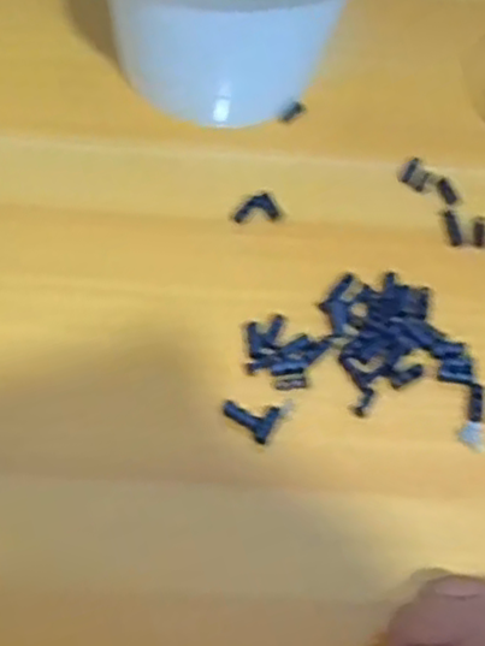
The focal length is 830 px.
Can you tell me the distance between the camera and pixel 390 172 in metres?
0.489

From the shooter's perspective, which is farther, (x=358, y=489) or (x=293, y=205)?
(x=293, y=205)

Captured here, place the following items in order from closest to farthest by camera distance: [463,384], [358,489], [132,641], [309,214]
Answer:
1. [132,641]
2. [358,489]
3. [463,384]
4. [309,214]

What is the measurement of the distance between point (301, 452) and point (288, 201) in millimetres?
151

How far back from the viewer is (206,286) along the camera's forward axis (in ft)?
1.409

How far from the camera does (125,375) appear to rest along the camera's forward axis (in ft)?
1.292

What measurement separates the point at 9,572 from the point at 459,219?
300mm

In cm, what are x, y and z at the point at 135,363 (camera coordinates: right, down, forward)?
(-5.2, 2.0, 39.9)

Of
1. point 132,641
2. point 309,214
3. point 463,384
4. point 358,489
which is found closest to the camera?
point 132,641

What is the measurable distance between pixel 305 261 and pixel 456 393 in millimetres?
103

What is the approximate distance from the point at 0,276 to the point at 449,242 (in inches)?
9.55

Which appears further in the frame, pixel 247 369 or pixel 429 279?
pixel 429 279

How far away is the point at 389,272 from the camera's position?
446mm

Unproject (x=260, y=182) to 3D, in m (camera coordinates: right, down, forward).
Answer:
(0.010, -0.080, 0.468)

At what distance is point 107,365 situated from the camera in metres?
0.395

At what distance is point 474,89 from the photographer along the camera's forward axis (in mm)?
533

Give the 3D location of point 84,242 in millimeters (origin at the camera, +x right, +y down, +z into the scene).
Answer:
(-84, -43, 435)

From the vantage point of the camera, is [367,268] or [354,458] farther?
[367,268]

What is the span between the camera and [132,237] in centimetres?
44.1

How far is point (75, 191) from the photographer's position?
1.501 ft

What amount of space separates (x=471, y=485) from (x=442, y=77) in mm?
278

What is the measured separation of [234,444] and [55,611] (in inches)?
4.11

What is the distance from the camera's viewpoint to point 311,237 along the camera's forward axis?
454 mm
